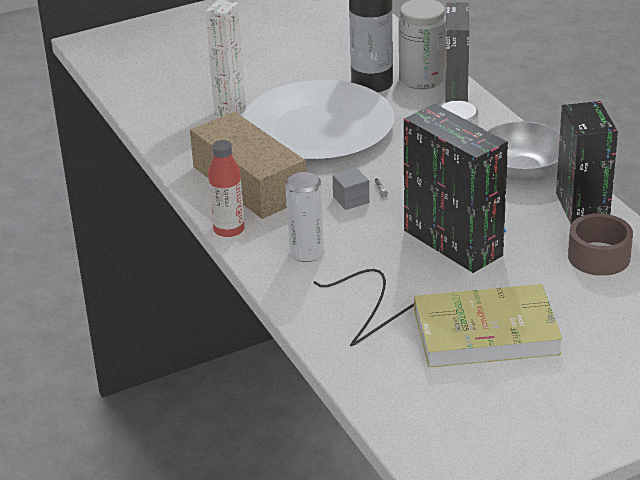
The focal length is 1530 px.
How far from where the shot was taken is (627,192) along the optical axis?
159.88 inches

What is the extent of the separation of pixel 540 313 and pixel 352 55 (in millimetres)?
746

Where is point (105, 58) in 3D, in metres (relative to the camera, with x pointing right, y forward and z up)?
(-0.403, 2.866, 0.341)

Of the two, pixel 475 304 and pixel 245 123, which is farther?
pixel 245 123

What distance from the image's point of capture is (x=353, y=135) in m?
2.60

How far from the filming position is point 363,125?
2628mm

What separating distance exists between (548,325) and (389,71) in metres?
0.75

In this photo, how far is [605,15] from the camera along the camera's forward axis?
488.3 centimetres

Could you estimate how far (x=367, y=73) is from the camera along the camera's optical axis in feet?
8.87

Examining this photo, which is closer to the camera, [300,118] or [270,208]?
[270,208]

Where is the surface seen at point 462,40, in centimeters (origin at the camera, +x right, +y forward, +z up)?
(23.8, 255.2, 33.4)

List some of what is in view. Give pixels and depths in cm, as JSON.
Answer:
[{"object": "box", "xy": [586, 159], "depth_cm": 230.4}]

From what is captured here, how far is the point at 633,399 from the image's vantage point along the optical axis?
204.1cm

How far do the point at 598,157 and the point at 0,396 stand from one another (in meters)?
1.71

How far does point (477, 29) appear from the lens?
190.41 inches

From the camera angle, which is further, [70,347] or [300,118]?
[70,347]

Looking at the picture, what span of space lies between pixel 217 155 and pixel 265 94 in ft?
1.35

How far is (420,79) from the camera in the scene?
271.3 cm
